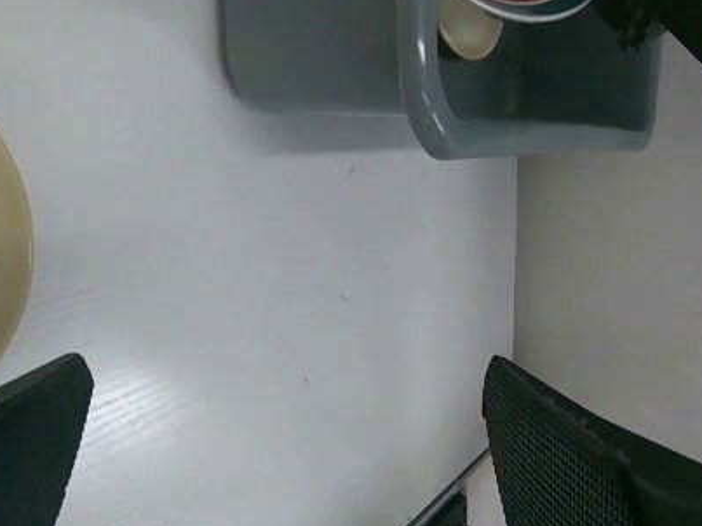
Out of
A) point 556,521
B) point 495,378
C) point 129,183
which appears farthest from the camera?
point 129,183

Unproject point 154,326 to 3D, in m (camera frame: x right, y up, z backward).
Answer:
(-0.107, -0.035, -0.365)

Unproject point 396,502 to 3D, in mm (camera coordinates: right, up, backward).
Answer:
(41, -220, -622)

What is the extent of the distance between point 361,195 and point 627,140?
24.7 centimetres

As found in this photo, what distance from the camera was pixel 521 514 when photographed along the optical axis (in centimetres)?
12.0

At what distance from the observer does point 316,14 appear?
0.33 metres

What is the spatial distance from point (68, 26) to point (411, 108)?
16.1cm

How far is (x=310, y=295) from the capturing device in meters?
0.49

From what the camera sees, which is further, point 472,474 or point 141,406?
point 472,474

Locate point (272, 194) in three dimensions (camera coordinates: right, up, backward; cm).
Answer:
(-5.1, 4.4, -44.1)

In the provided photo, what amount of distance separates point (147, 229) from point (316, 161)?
0.15m

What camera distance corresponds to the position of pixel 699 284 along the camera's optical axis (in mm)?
760

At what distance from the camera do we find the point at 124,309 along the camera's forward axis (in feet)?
1.14

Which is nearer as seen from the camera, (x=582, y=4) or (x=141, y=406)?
(x=141, y=406)

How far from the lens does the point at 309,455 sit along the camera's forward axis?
1.640 ft

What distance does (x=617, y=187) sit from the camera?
787mm

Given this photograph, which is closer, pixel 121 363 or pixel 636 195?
pixel 121 363

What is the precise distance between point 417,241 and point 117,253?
326 mm

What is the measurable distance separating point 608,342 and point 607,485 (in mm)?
789

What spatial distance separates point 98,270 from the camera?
33.2 cm

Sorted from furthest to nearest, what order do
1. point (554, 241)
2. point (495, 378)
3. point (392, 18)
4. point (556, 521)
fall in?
point (554, 241), point (392, 18), point (495, 378), point (556, 521)

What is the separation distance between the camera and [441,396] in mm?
687

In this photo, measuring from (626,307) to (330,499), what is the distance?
45.5 cm
